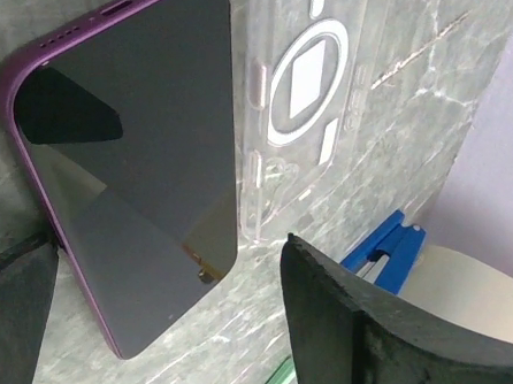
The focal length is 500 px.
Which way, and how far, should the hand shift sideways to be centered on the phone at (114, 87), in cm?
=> 1.2cm to the left, roughly.
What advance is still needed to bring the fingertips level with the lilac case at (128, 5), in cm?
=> Still 2.8cm.
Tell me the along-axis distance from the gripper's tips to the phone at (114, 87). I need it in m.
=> Approximately 0.018m.
